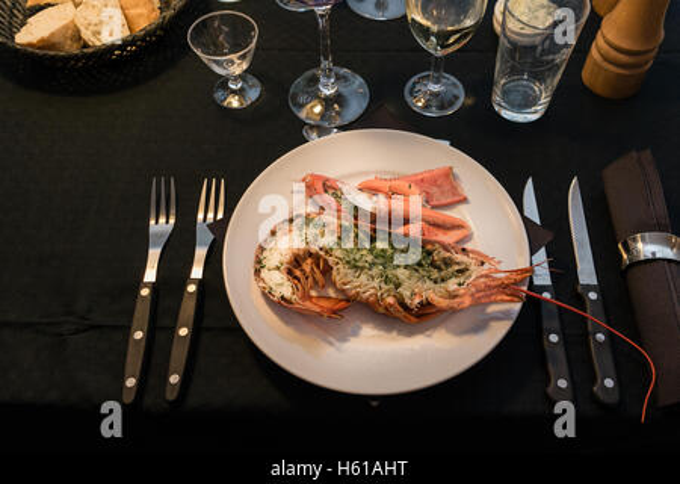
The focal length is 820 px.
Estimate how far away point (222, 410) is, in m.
0.685
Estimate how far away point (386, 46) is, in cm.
91.4
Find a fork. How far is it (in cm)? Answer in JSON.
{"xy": [147, 286], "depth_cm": 73.2}
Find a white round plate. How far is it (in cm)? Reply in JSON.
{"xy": [364, 330], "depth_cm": 68.8}
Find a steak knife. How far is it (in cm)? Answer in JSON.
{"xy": [593, 304], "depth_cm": 70.0}
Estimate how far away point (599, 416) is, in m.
0.662
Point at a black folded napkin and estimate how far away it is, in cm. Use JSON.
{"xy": [393, 123], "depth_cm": 81.3}
